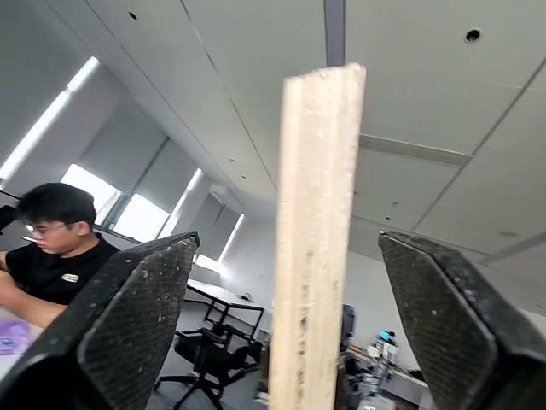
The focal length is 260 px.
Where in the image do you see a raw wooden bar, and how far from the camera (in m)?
(315, 213), 0.097 m

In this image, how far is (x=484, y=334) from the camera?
0.05 meters

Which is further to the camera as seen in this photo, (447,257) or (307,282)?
(307,282)

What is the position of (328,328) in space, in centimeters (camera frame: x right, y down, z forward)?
(1.9, 4.5, 10.9)

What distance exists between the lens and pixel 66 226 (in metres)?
0.97

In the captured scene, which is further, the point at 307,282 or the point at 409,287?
the point at 307,282

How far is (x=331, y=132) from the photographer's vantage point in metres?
0.10

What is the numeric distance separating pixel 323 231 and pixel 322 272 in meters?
0.02

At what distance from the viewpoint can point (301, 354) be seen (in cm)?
10.8

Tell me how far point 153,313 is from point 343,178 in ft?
0.25

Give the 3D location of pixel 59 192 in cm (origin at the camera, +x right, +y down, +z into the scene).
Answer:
(-81.9, -10.9, 95.2)

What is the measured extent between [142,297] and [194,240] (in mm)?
40

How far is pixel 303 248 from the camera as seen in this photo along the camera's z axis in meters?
0.10

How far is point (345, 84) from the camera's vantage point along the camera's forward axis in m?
0.10

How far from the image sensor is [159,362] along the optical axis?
0.07m

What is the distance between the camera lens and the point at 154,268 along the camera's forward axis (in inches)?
2.75

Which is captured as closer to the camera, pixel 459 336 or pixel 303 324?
pixel 459 336
